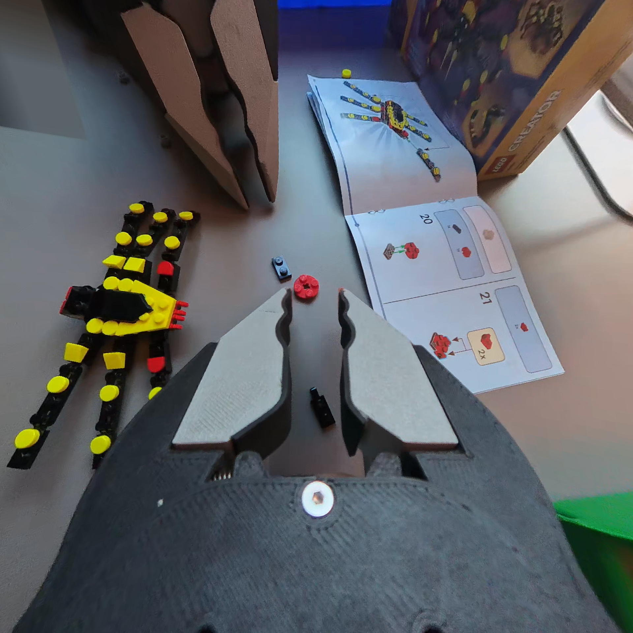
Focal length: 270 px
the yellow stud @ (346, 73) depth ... 23.5 cm
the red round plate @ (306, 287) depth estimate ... 16.9 cm
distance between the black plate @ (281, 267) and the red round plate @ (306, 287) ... 2.0 cm
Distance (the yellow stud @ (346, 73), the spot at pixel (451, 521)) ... 31.4 cm
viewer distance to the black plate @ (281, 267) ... 16.9 cm
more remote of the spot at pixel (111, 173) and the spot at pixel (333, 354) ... The spot at pixel (111, 173)
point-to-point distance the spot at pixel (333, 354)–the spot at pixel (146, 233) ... 13.7 cm
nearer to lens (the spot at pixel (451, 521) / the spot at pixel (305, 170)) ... The spot at pixel (451, 521)
